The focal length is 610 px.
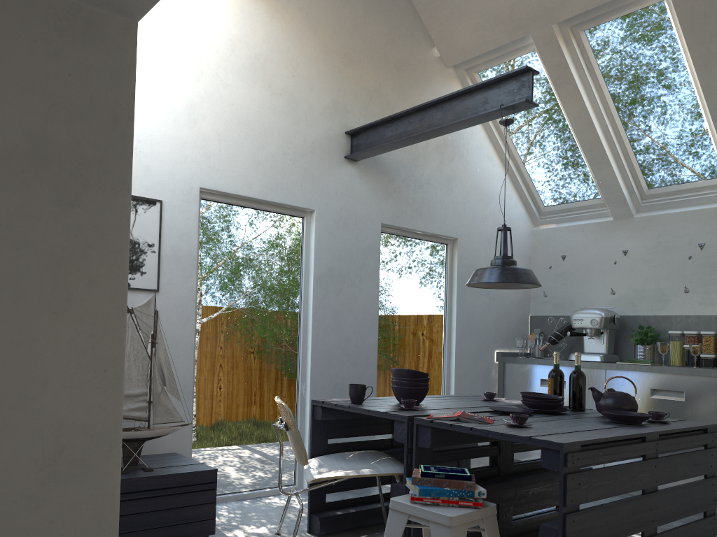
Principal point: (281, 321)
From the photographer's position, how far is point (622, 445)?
8.66 feet

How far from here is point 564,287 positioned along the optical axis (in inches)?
236

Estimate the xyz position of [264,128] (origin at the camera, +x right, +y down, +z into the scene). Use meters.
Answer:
(-0.12, -1.37, 4.36)

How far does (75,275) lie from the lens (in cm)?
180

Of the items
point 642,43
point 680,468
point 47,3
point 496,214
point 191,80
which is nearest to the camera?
point 47,3

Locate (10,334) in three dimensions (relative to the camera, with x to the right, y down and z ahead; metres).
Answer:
(-0.75, 0.04, 1.70)

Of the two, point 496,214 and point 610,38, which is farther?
point 496,214

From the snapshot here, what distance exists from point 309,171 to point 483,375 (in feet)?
8.71

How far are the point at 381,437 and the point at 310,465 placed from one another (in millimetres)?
1777

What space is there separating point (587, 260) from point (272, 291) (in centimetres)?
327

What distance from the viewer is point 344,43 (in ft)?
15.7

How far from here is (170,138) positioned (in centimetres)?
393

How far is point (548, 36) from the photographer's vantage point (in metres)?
4.78

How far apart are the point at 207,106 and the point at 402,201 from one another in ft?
6.28

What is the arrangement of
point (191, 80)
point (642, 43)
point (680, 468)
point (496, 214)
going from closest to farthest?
1. point (680, 468)
2. point (191, 80)
3. point (642, 43)
4. point (496, 214)

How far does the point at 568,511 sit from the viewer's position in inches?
94.2

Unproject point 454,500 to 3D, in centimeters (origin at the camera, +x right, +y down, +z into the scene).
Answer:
(69, 73, 249)

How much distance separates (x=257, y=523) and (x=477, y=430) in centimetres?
168

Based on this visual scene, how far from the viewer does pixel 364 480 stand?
390cm

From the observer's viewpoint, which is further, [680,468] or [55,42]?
[680,468]

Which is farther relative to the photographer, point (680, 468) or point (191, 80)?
point (191, 80)

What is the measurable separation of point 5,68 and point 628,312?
545 centimetres

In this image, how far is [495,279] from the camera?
350cm
